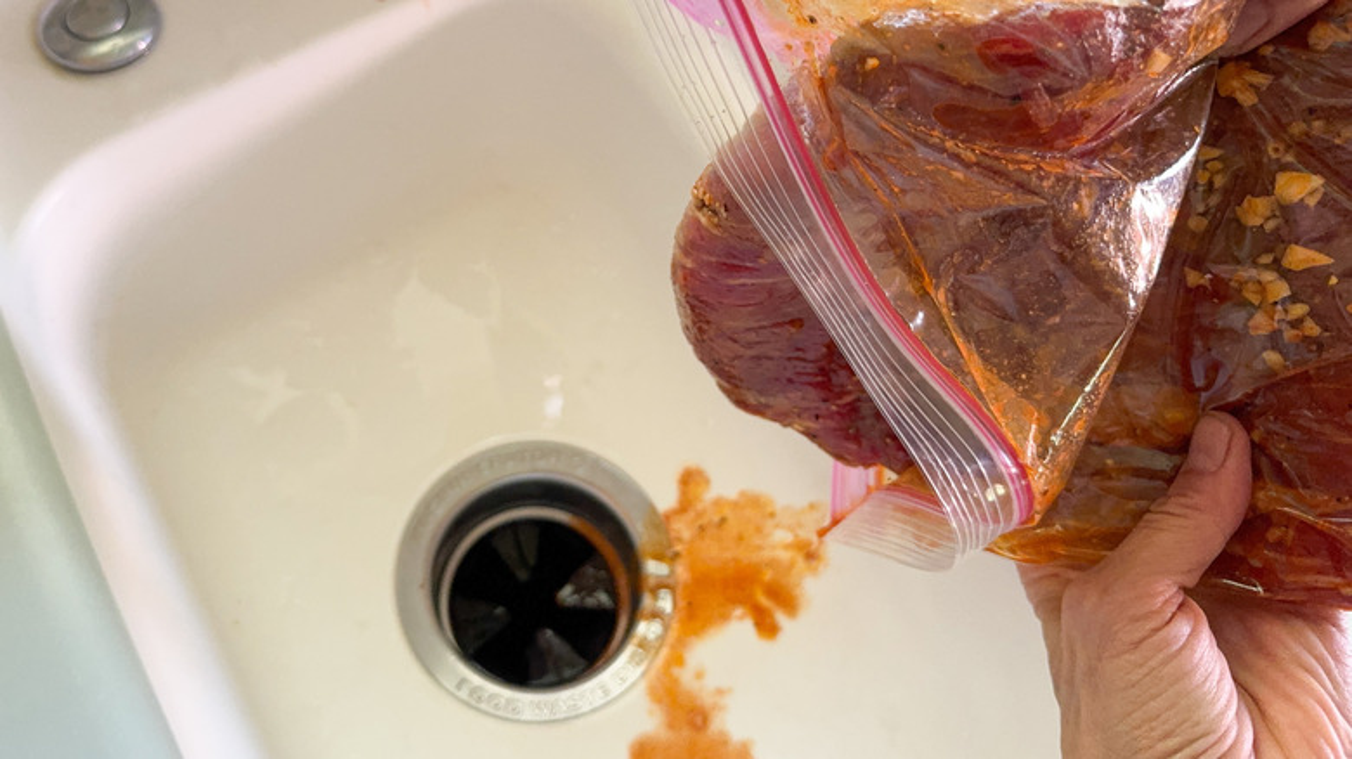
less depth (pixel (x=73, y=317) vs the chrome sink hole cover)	Pixel (x=73, y=317).
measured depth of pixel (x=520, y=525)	58.1 cm.
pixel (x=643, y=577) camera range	55.8 cm.
